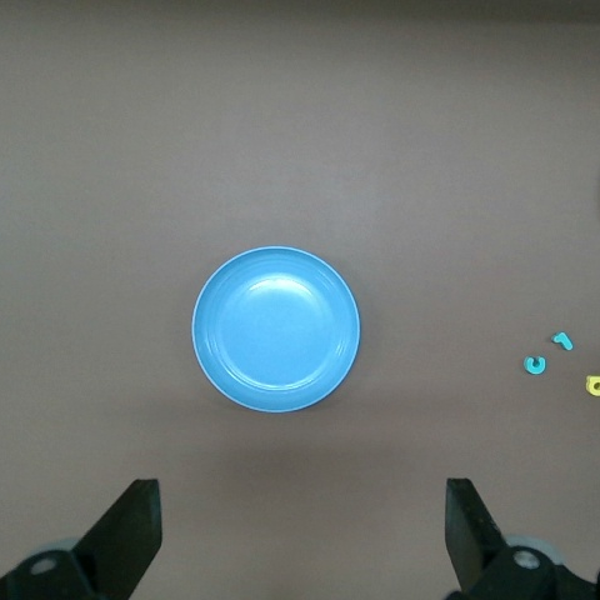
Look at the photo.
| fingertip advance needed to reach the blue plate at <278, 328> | 42.9 centimeters |
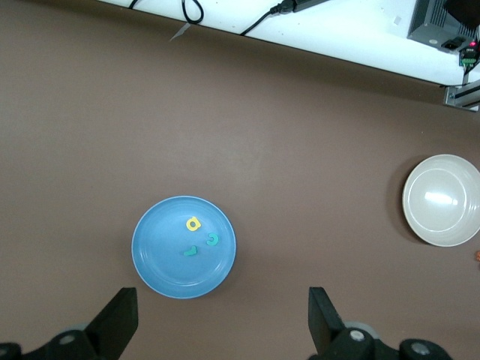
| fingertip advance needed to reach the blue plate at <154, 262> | 39.4 centimeters |
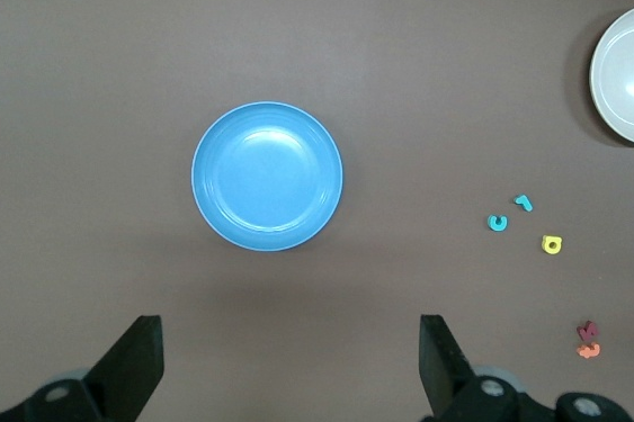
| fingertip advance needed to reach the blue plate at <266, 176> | 42.9 centimeters |
